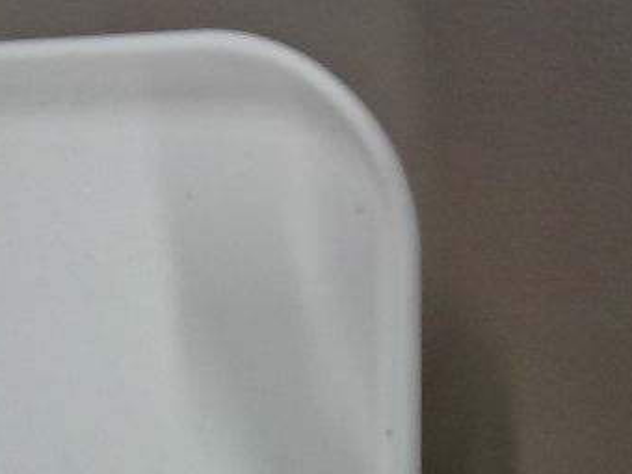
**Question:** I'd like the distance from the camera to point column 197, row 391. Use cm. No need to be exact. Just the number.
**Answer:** 19

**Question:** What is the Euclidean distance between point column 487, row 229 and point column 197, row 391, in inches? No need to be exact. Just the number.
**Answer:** 4

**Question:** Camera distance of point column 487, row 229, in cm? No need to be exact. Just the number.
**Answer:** 25

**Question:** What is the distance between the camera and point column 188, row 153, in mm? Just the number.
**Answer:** 194

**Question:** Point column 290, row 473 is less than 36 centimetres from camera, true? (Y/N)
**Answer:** Y

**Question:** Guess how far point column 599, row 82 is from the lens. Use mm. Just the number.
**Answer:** 236

